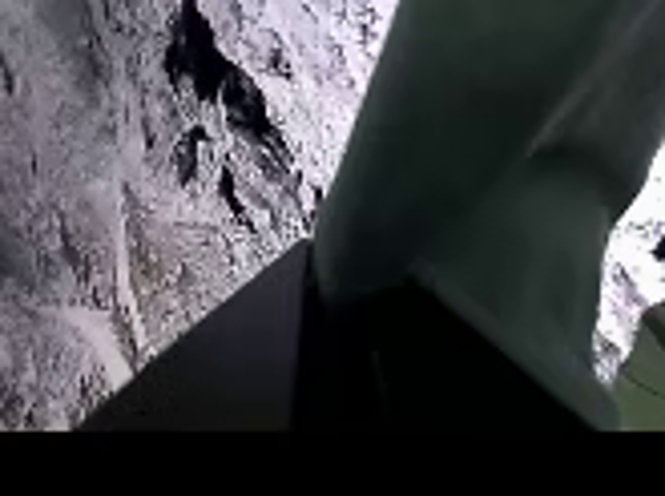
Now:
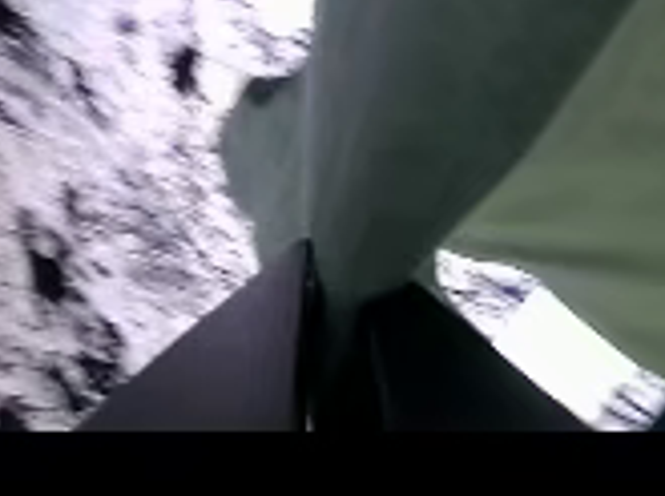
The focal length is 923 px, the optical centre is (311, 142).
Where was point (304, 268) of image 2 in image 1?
on the gripper
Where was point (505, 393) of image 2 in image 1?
on the gripper
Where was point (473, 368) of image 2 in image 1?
on the gripper
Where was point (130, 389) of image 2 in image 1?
on the gripper
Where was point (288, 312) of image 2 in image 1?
on the gripper
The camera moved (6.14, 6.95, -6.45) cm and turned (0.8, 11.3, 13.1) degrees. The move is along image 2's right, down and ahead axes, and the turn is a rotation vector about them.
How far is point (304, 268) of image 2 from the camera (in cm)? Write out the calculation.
In image 1: it moves with the camera, so can't triangulate
Depth by eye ~ 14.9 cm
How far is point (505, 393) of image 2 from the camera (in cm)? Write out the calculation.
In image 1: it moves with the camera, so can't triangulate
Depth by eye ~ 10.2 cm
